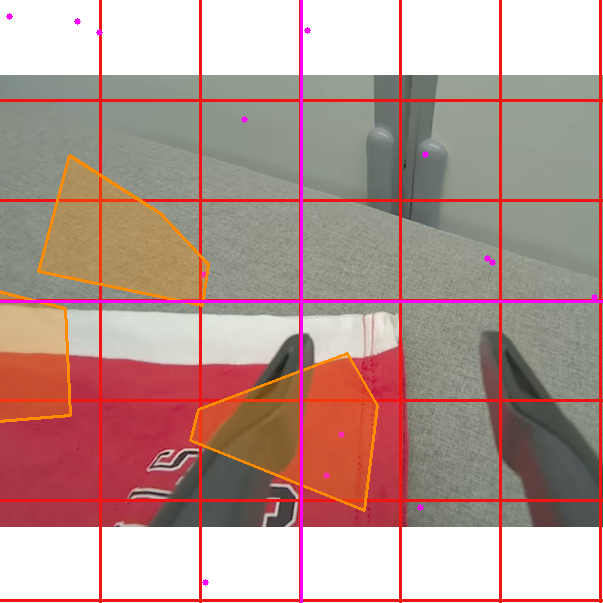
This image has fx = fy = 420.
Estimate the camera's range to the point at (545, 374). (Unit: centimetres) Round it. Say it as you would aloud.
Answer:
Nineteen centimetres
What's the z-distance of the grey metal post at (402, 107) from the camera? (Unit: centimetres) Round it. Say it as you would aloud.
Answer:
Fifty-one centimetres
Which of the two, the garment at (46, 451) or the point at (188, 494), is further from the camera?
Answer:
The garment at (46, 451)
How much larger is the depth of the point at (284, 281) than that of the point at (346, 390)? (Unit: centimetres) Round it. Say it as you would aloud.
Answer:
Six centimetres
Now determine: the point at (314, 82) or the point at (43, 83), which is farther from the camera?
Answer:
The point at (43, 83)
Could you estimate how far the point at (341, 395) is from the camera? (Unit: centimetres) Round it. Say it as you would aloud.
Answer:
Nineteen centimetres
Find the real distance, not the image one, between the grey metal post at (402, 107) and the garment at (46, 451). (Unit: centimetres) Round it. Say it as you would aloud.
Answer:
Forty-nine centimetres
